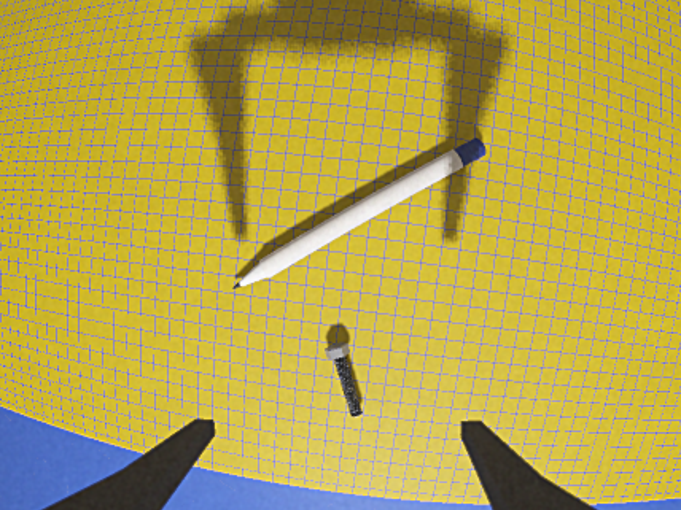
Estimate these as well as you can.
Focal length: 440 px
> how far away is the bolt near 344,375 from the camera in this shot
Roughly 190 millimetres.
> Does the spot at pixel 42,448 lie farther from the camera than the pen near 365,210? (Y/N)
Y
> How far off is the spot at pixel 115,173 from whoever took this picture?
Roughly 202 millimetres from the viewpoint.
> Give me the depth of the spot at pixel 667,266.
It's about 181 millimetres away.
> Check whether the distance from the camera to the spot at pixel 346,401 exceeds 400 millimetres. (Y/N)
N
